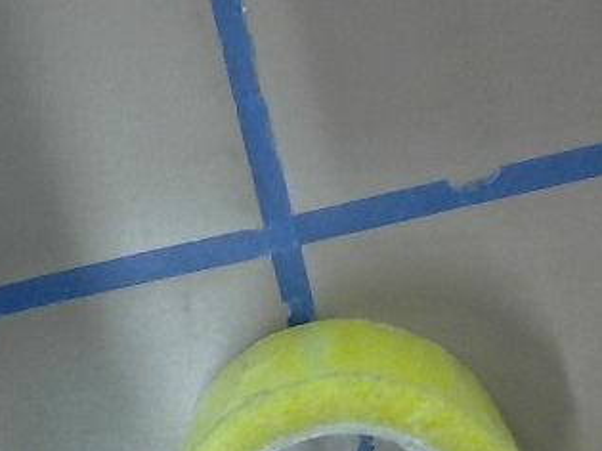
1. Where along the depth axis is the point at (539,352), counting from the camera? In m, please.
That's 0.315 m.
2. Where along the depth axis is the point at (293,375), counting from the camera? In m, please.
That's 0.262 m.
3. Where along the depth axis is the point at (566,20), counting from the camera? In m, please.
That's 0.295 m.
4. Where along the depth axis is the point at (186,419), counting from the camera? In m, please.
That's 0.322 m.
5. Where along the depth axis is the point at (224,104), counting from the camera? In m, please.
That's 0.302 m.
